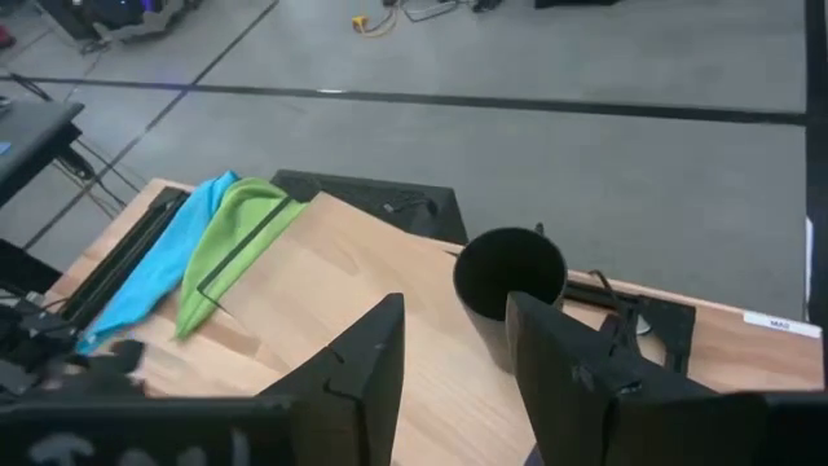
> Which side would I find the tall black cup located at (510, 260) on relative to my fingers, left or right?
right
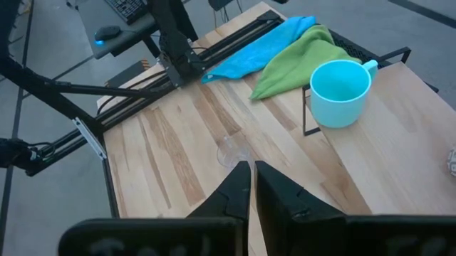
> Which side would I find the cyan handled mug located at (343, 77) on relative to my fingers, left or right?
right
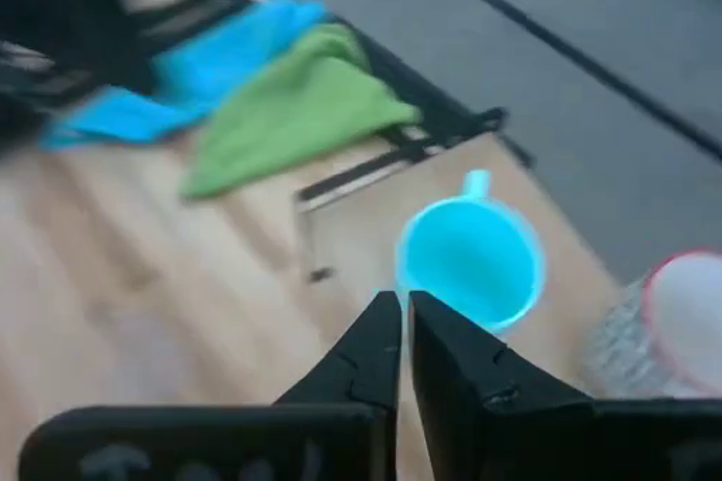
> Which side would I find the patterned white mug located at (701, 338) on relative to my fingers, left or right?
right
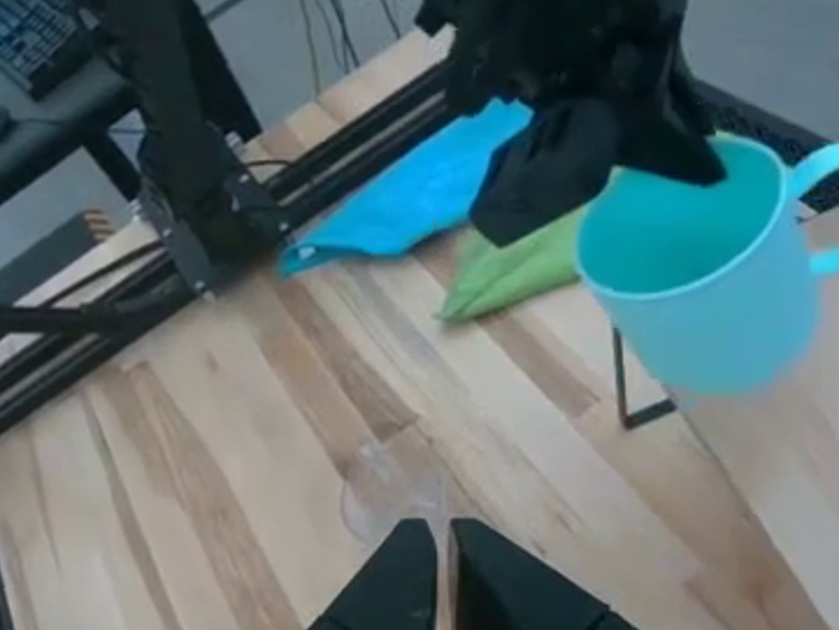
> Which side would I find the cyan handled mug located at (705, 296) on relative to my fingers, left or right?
right
